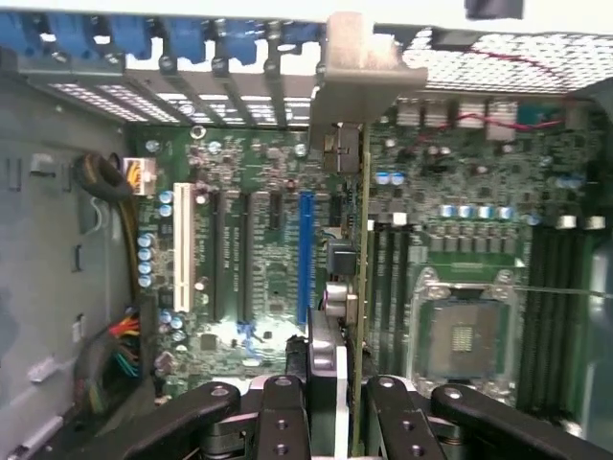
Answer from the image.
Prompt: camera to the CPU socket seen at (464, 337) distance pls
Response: About 10.6 in from the camera.

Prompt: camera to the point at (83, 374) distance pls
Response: About 7.8 in from the camera.

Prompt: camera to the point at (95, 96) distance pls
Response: About 7.0 in from the camera.

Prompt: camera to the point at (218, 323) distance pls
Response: About 10.4 in from the camera.

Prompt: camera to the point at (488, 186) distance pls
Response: About 10.3 in from the camera.

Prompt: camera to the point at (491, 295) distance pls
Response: About 10.5 in from the camera.

